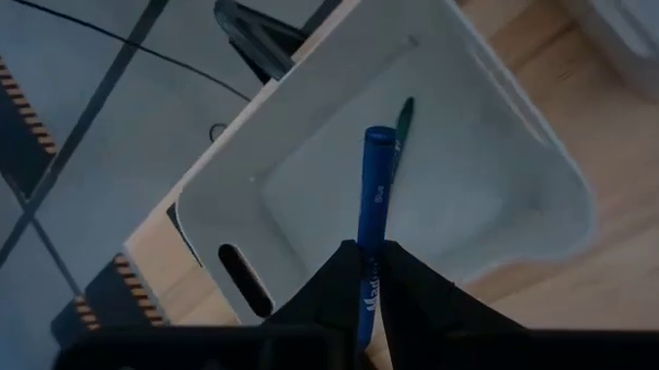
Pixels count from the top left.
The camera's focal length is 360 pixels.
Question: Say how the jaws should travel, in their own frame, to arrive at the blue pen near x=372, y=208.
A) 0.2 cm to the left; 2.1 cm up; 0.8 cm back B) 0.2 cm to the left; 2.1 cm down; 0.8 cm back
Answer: A)

